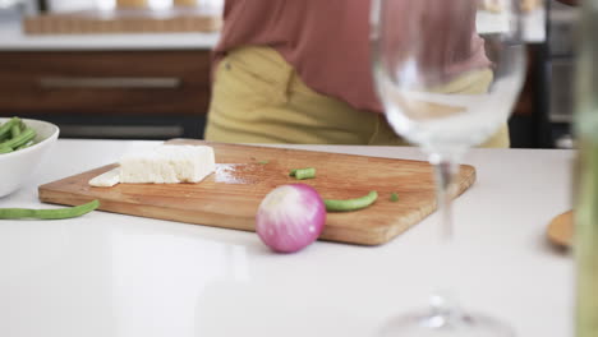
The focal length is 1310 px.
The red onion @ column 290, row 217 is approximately 58 millimetres in width.
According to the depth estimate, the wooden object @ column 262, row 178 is 1271 millimetres from the camera.
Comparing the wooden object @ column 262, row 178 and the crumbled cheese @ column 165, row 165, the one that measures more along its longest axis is the wooden object.
